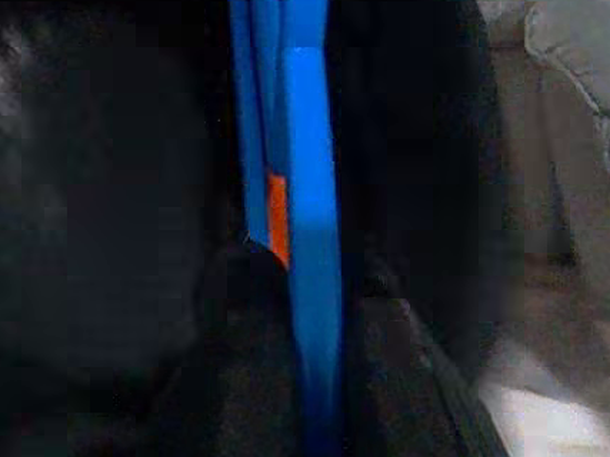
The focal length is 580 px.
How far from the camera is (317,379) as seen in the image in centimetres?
7.0

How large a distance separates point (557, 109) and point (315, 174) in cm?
66.3

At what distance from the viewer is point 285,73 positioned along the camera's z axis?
9.0cm

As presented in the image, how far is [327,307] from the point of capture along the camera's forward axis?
7.2cm

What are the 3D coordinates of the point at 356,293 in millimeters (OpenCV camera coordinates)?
(7, 9, 75)

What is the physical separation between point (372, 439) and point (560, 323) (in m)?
0.993

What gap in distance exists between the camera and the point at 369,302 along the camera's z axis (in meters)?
0.074

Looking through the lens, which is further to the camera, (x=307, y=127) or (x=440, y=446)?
(x=307, y=127)

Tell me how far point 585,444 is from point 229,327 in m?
0.901

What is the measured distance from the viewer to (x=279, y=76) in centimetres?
9.1

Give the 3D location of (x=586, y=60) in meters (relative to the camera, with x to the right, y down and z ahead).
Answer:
(0.287, -0.171, 0.616)

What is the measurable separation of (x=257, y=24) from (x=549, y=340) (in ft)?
3.050

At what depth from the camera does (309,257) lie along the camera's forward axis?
0.243ft

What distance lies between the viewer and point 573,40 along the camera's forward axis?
24.91 inches

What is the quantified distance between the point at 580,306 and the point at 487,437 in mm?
999

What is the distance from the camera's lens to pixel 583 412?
2.798ft

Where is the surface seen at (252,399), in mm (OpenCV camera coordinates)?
(-6, 18, 60)

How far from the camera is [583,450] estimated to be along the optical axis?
817 millimetres

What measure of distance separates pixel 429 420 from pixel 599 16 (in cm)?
67.6
